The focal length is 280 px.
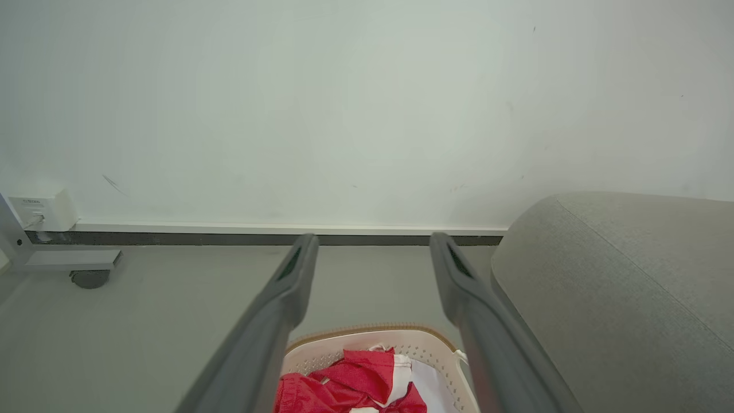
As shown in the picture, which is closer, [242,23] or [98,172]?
[242,23]

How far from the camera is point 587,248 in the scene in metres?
0.465

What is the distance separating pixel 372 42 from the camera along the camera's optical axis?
1.790 feet

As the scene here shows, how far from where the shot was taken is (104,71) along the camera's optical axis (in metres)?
0.489

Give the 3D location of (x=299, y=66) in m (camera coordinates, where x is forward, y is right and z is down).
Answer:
(0.546, -0.132, -0.298)

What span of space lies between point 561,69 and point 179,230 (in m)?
1.001

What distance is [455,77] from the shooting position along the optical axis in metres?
0.612

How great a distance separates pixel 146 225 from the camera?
0.672m

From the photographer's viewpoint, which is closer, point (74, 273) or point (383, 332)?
point (383, 332)

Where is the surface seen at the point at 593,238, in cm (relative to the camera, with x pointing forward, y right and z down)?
(46.6, 38.7, 3.5)

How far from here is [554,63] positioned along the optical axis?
0.627 meters

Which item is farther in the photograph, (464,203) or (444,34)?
(464,203)

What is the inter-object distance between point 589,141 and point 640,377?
65.1cm

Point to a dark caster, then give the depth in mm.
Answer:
(89, 278), 567 mm

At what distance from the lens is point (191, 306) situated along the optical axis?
0.597m

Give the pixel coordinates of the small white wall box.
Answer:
(40, 209)

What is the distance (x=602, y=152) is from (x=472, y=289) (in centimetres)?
100.8

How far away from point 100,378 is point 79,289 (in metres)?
0.237

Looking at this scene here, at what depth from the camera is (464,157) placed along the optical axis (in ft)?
2.408
